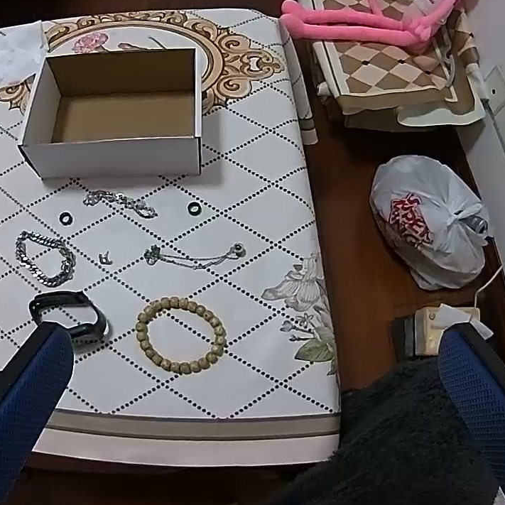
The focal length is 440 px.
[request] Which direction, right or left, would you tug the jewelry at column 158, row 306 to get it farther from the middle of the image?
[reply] left
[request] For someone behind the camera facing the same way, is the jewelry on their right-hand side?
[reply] no
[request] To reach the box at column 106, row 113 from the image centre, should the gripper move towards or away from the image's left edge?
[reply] towards
